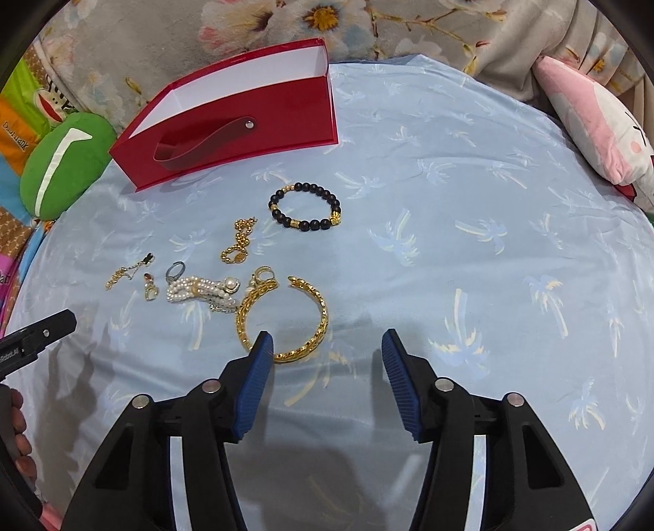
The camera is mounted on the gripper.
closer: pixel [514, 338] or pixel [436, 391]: Pixel [436, 391].
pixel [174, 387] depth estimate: 135 mm.
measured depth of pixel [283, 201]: 226 mm.
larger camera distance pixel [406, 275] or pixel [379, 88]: Pixel [379, 88].
